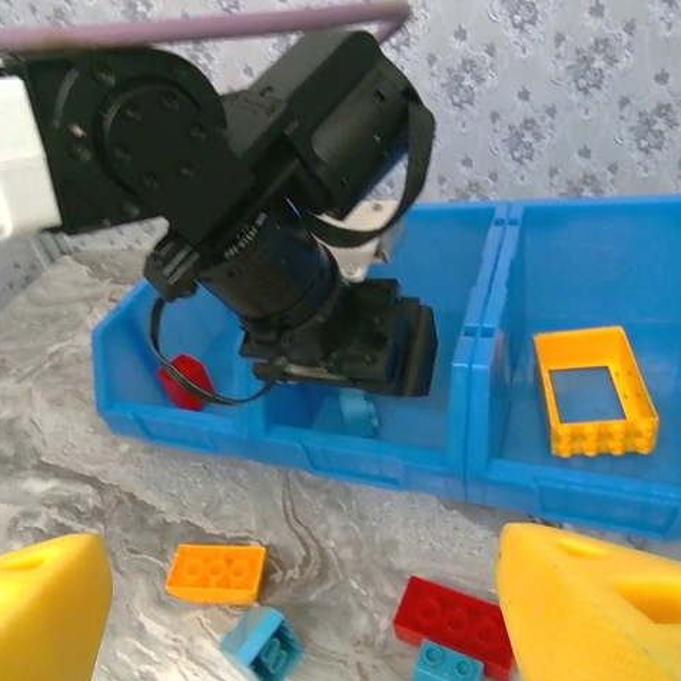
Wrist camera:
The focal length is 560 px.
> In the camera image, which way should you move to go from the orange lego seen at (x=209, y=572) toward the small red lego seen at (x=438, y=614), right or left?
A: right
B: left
A
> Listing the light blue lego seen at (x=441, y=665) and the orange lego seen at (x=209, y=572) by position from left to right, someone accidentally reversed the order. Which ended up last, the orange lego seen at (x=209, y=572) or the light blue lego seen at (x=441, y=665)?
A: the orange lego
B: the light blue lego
A
